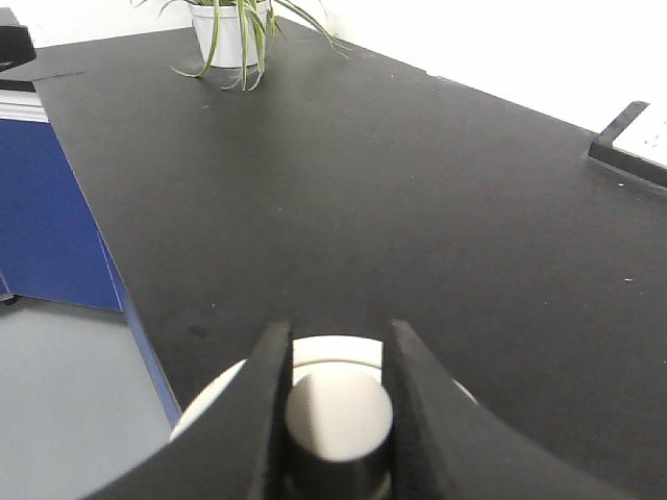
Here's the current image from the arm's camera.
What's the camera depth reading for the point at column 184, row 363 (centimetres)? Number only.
43.8

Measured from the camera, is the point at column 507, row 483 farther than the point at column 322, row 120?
No

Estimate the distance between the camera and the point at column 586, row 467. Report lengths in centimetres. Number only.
35.6

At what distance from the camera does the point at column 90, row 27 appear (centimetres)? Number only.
136.6

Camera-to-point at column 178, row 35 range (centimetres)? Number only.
144.6

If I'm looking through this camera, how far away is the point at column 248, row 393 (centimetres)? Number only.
8.8

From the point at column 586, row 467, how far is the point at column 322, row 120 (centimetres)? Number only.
68.5

